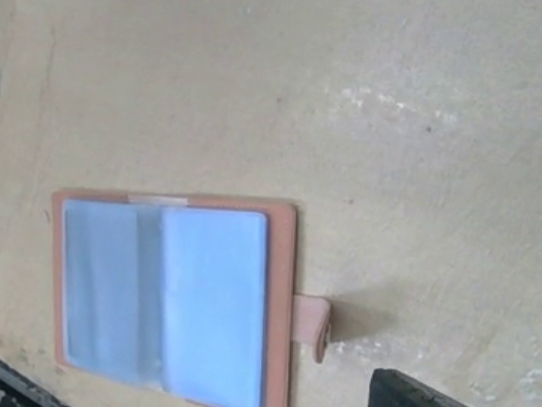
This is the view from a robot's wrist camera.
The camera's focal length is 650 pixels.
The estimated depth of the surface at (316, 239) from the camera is 290 mm.
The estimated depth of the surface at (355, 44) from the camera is 279 mm.
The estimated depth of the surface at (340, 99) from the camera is 283 mm.
